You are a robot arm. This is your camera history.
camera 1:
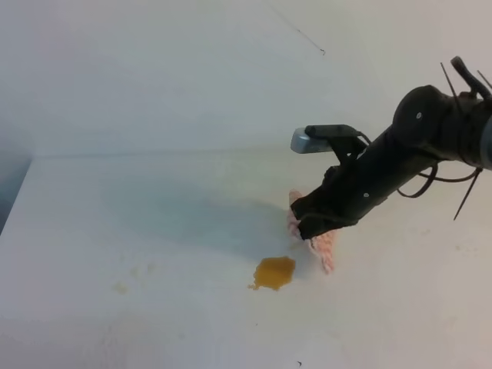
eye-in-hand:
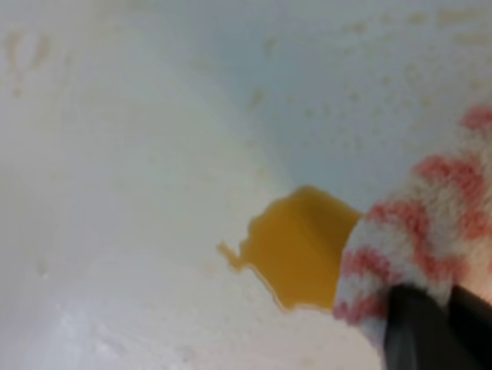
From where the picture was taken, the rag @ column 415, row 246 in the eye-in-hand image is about 92 millimeters away.
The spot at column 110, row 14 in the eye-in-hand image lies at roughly 188 millimeters from the camera.
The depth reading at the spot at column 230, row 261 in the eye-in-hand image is 177 millimeters.
